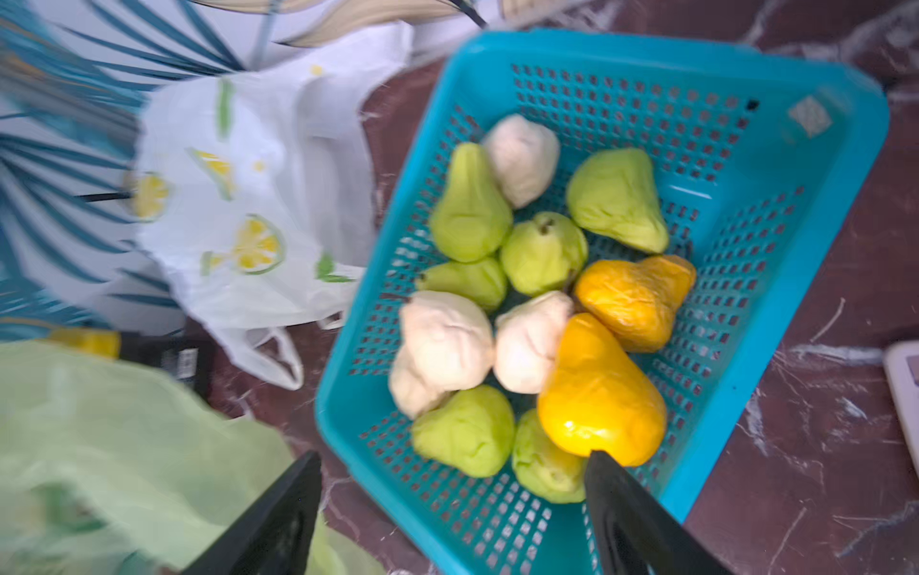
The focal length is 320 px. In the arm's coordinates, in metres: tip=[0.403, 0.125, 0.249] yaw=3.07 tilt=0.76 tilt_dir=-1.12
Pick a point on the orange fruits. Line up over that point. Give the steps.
Orange fruits: pixel (602, 393)
Going straight down, the gripper lands at: (541, 400)
Error right in the image ≈ 0.038 m
Error up in the image ≈ 0.008 m
Image right, in the arm's axes = (cos(yaw), sin(yaw)) = (cos(3.07), sin(3.07)) = (-0.997, 0.072)
Image up, in the arm's axes = (-sin(yaw), cos(yaw)) = (-0.072, -0.997)
Move = error right × image right + error up × image up = 0.038 × (-0.997, 0.072) + 0.008 × (-0.072, -0.997) = (-0.038, -0.005) m
Goal = tip + move = (0.403, 0.125) + (-0.038, -0.005) = (0.365, 0.120) m
Length of the move = √((-0.038)² + (-0.005)²) = 0.038 m
Lined up to begin with (within 0.02 m)? 0.038 ≥ 0.02, so no
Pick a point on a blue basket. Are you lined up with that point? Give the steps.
Blue basket: pixel (746, 59)
Going straight down, the gripper lands at: (541, 400)
Error right in the image ≈ 0.124 m
Error up in the image ≈ 0.181 m
Image right, in the arm's axes = (cos(yaw), sin(yaw)) = (cos(3.07), sin(3.07)) = (-0.997, 0.072)
Image up, in the arm's axes = (-sin(yaw), cos(yaw)) = (-0.072, -0.997)
Move = error right × image right + error up × image up = 0.124 × (-0.997, 0.072) + 0.181 × (-0.072, -0.997) = (-0.137, -0.172) m
Goal = tip + move = (0.403, 0.125) + (-0.137, -0.172) = (0.266, -0.047) m
Length of the move = √((-0.137)² + (-0.172)²) = 0.220 m
Lined up (within 0.02 m)? 0.220 ≥ 0.02, so no
